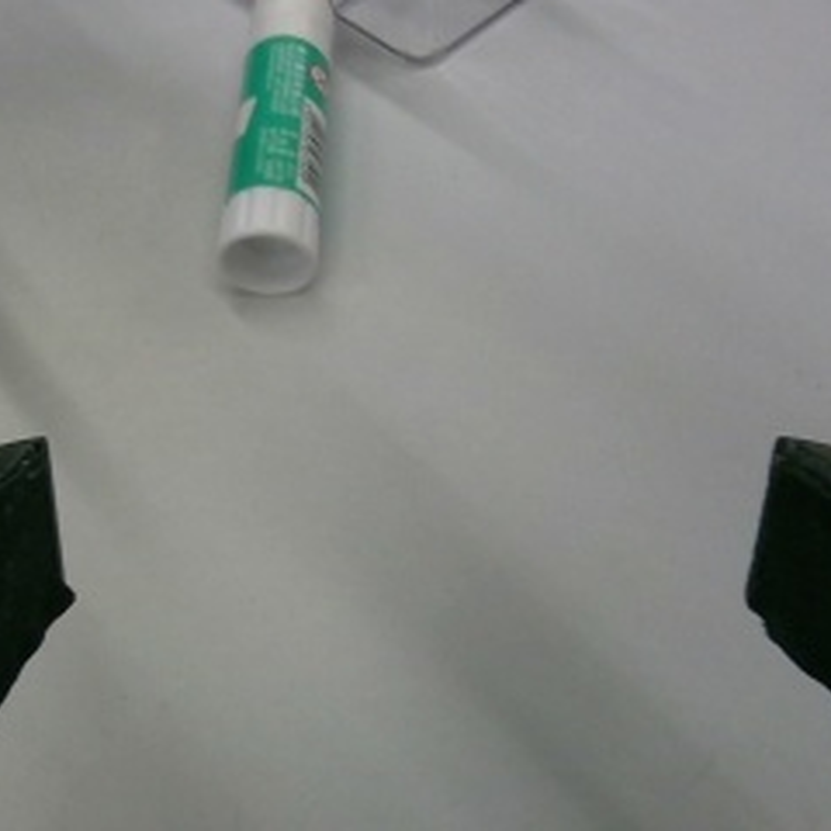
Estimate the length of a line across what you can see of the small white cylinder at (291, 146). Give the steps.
Physical size ≈ 2.3 cm
Endpoints: (237, 143), (323, 149)
Apparent size = √((323 − 237)² + (149 − 143)²) = 86 px
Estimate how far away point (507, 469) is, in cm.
17.2
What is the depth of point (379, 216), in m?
0.21
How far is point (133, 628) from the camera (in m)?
0.16
